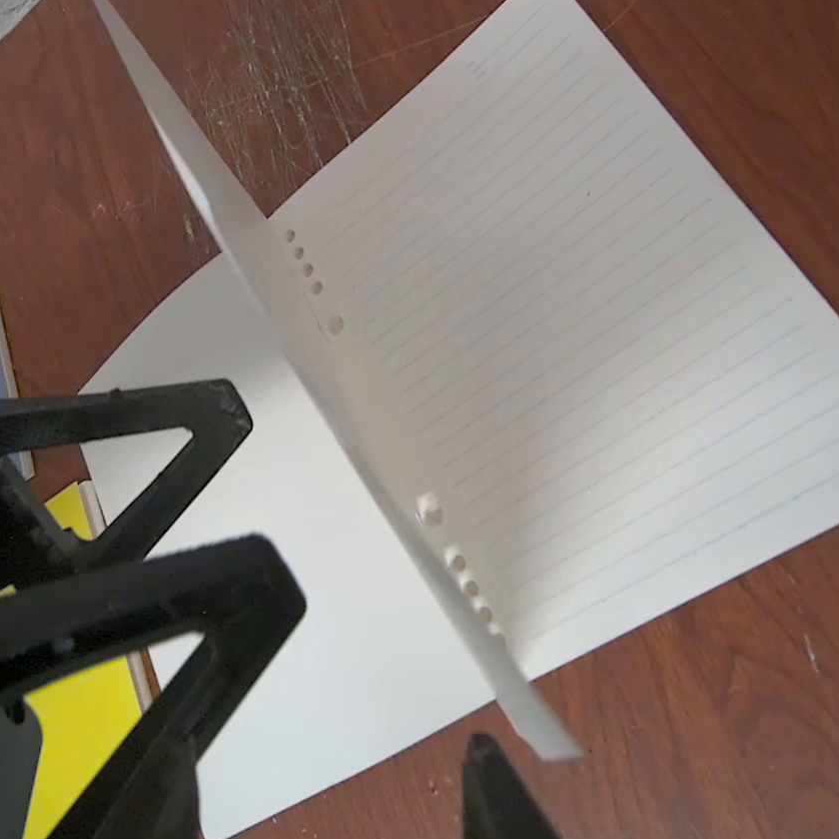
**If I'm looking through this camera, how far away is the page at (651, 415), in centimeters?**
23.2

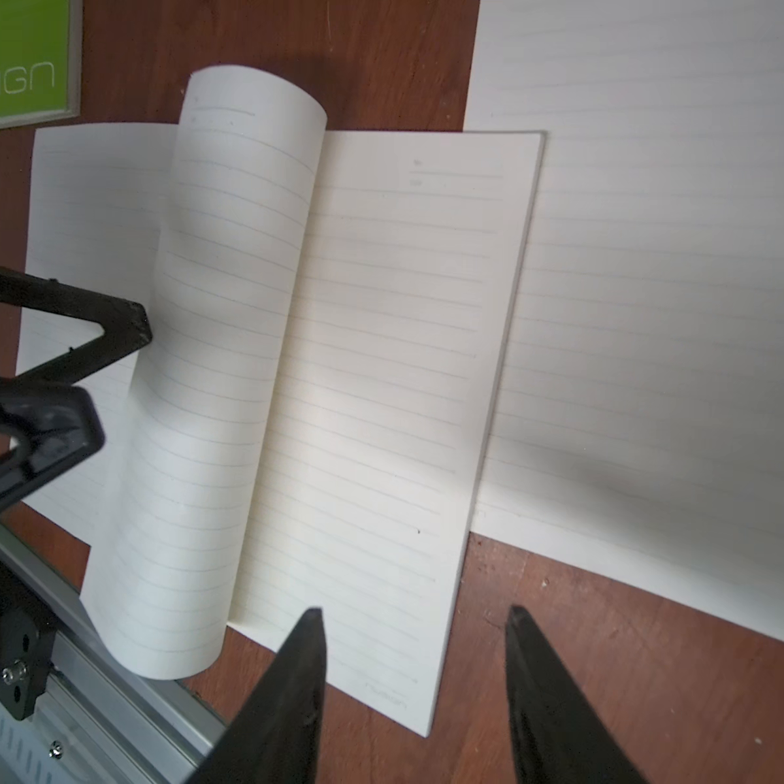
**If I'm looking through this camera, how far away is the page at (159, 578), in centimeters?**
16.5

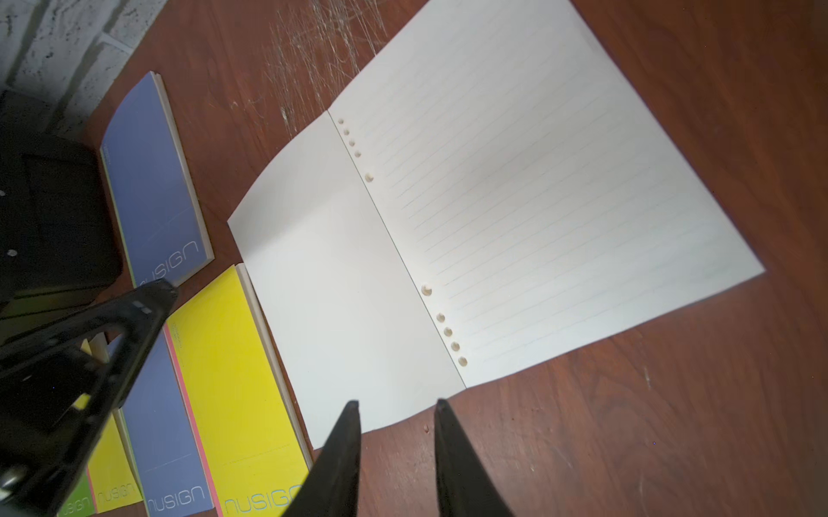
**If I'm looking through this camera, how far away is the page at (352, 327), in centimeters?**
22.2

